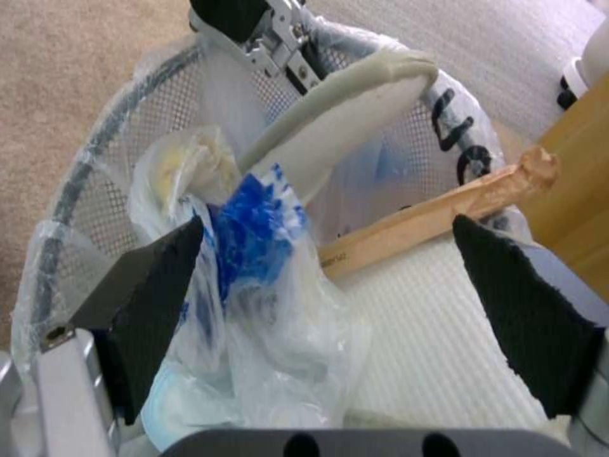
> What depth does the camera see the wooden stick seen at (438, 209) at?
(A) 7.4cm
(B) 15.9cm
B
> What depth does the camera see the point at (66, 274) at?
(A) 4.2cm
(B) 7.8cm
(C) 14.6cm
C
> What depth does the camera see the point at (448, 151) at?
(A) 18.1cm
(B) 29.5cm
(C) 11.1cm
A
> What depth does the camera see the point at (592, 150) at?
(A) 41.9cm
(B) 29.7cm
A
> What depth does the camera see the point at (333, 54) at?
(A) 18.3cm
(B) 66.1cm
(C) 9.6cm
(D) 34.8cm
A
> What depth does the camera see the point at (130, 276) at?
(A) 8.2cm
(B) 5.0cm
A
